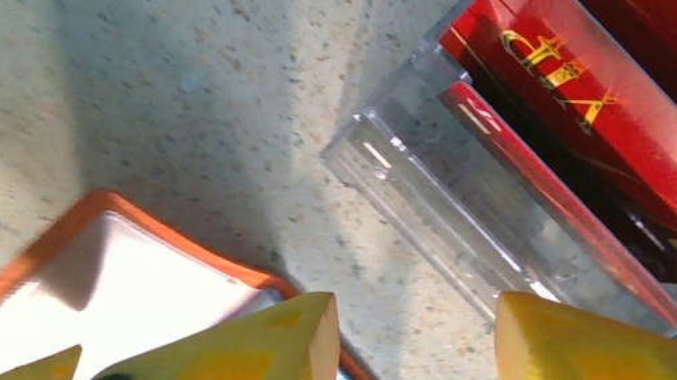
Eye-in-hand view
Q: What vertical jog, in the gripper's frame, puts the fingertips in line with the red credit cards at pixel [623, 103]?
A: For the arm to point straight at the red credit cards at pixel [623, 103], its up/down shift in gripper coordinates is 0.031 metres up.
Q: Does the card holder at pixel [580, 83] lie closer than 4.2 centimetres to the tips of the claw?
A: no
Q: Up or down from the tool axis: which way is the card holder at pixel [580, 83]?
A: To aim directly at the card holder at pixel [580, 83], the end effector must shift, in its own frame, up.
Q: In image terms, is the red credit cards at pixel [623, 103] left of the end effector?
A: no
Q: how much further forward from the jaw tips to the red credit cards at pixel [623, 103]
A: The red credit cards at pixel [623, 103] is 0.024 metres ahead.
